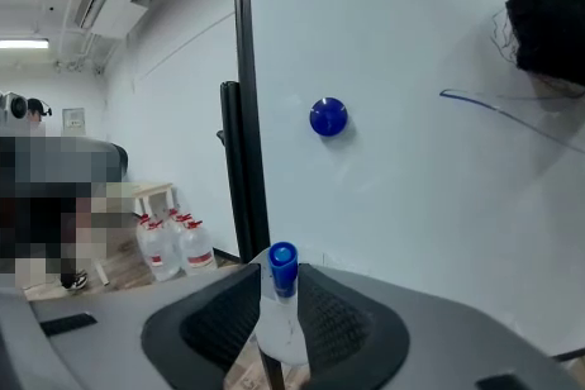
Would you mind estimating how wide the blue cap at x=328, y=114 is, in cm? Digits only.
Answer:
2.9
From the whiteboard at x=427, y=163, how far is the blue cap at x=328, y=114, in cm? Digits only.
Answer:
8.0
At what distance from the camera does the whiteboard appear, in cm? Digits only.
Answer:
11.3
